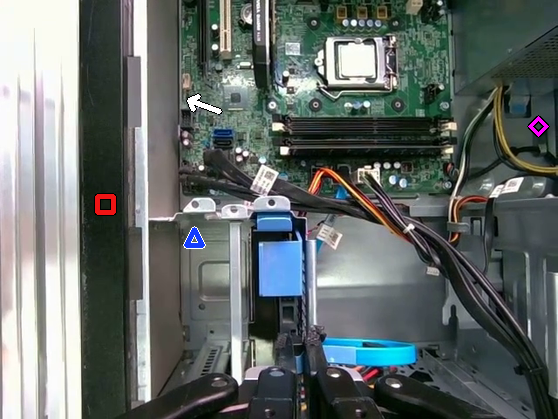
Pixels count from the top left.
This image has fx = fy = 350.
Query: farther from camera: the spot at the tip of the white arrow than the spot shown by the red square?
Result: Yes.
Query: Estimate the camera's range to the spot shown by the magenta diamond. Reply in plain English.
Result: Relative to the camera, the spot shown by the magenta diamond sits at a depth of 326 millimeters.
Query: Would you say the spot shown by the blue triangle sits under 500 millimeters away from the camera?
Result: Yes.
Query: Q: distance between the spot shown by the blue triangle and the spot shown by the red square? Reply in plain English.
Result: The Euclidean distance from the spot shown by the blue triangle to the spot shown by the red square measures 172 millimeters.
